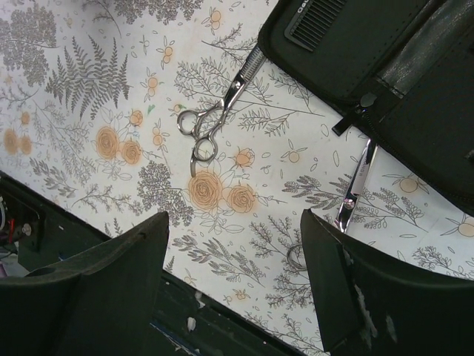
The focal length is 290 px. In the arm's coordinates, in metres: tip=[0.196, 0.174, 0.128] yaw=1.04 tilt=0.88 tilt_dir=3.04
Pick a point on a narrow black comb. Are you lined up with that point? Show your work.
Narrow black comb: at (315, 16)
Where the gripper would land if it went straight down: (297, 192)
Offset right in the picture ≈ 0.016 m
Offset up in the picture ≈ 0.137 m
Picture right, in the arm's axes = (cos(yaw), sin(yaw)) = (cos(1.04), sin(1.04)) = (0.506, 0.862)
Picture up, in the arm's axes = (-sin(yaw), cos(yaw)) = (-0.862, 0.506)
Move = offset right × picture right + offset up × picture up = 0.016 × (0.506, 0.862) + 0.137 × (-0.862, 0.506) = (-0.110, 0.083) m
Target = tip + move = (0.196, 0.174) + (-0.110, 0.083) = (0.086, 0.257) m
Length of the move = √((-0.110)² + 0.083²) = 0.138 m
Lined up (within 0.02 m)? 0.138 ≥ 0.02, so no
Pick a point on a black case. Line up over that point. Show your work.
Black case: at (389, 62)
Where the gripper would land if it went straight down: (297, 192)
Offset right in the picture ≈ 0.068 m
Offset up in the picture ≈ 0.097 m
Picture right, in the arm's axes = (cos(yaw), sin(yaw)) = (cos(1.04), sin(1.04)) = (0.506, 0.862)
Picture up, in the arm's axes = (-sin(yaw), cos(yaw)) = (-0.862, 0.506)
Move = offset right × picture right + offset up × picture up = 0.068 × (0.506, 0.862) + 0.097 × (-0.862, 0.506) = (-0.049, 0.108) m
Target = tip + move = (0.196, 0.174) + (-0.049, 0.108) = (0.147, 0.282) m
Length of the move = √((-0.049)² + 0.108²) = 0.119 m
Lined up before moving (within 0.02 m)? 0.119 ≥ 0.02, so no
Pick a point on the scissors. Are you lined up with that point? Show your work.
Scissors: at (254, 61)
Where the gripper would land if it went straight down: (297, 192)
Offset right in the picture ≈ -0.038 m
Offset up in the picture ≈ 0.114 m
Picture right, in the arm's axes = (cos(yaw), sin(yaw)) = (cos(1.04), sin(1.04)) = (0.506, 0.862)
Picture up, in the arm's axes = (-sin(yaw), cos(yaw)) = (-0.862, 0.506)
Move = offset right × picture right + offset up × picture up = -0.038 × (0.506, 0.862) + 0.114 × (-0.862, 0.506) = (-0.117, 0.025) m
Target = tip + move = (0.196, 0.174) + (-0.117, 0.025) = (0.079, 0.199) m
Length of the move = √((-0.117)² + 0.025²) = 0.120 m
Lined up (within 0.02 m)? 0.120 ≥ 0.02, so no
